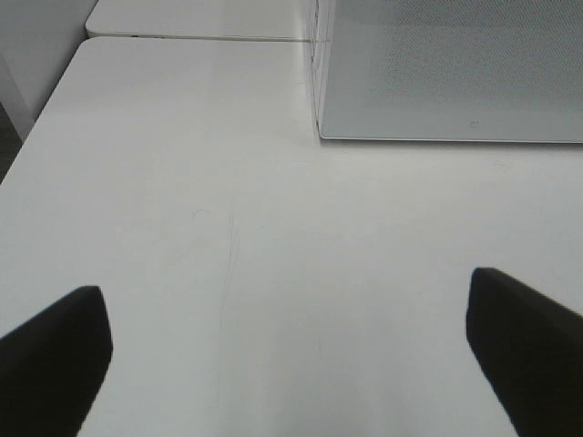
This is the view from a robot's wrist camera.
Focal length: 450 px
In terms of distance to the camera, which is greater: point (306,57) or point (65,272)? point (306,57)
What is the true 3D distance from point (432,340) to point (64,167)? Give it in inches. 16.6 inches
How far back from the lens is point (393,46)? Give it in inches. 17.4 inches
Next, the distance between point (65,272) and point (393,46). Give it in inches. 14.8 inches
